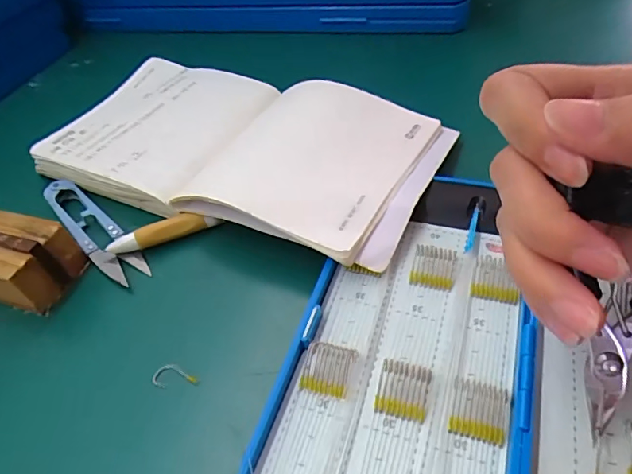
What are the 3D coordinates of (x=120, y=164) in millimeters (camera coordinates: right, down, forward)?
(-117, -43, 281)

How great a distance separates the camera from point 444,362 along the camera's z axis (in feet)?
0.612

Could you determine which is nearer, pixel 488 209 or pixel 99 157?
pixel 488 209

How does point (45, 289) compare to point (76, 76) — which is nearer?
point (45, 289)

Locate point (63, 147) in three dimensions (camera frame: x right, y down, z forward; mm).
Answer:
(-163, -58, 302)

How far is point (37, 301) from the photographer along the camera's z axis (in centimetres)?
22.9

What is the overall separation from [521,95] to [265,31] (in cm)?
35.0

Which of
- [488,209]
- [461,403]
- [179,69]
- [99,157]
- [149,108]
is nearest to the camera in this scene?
[461,403]

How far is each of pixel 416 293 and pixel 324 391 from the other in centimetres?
6.1

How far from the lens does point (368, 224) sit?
0.224 metres

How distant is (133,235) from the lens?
25.1cm

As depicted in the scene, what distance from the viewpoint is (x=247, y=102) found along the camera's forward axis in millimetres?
323

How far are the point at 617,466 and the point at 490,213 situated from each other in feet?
0.385

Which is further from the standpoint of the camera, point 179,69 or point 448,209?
point 179,69

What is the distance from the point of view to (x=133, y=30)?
1.577 feet

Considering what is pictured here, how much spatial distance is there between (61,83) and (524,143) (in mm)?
436

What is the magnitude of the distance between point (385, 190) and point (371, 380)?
0.097 metres

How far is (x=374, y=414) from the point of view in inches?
6.89

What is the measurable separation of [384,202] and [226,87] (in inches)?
6.56

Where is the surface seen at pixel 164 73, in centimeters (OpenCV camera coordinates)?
(-11.4, -12.4, 35.5)

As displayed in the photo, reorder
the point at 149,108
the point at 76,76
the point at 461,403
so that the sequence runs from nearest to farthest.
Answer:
the point at 461,403 < the point at 149,108 < the point at 76,76

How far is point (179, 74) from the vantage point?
0.354 m

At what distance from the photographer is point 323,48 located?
0.431 metres
